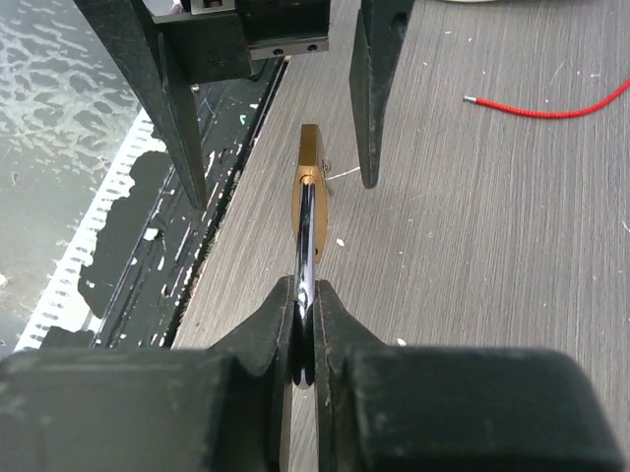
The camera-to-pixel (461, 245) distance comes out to 358 mm.
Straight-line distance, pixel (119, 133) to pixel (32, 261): 157 mm.
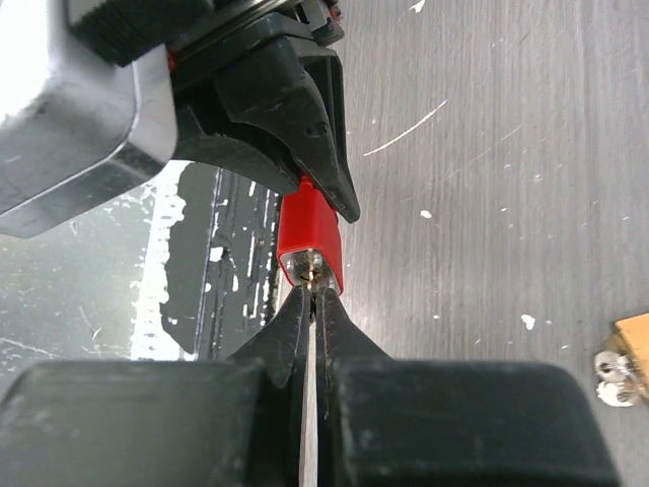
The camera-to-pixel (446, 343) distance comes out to 292 mm.
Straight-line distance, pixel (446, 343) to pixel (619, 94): 222 mm.
